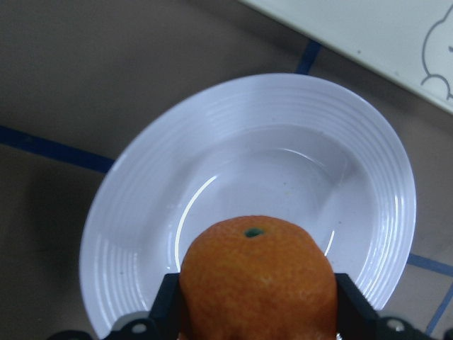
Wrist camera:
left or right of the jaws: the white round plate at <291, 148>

right

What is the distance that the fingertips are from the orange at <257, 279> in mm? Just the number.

47

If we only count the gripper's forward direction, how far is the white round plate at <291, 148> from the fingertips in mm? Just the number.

42

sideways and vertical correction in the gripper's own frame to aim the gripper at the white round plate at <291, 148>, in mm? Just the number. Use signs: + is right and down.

[25, -67]

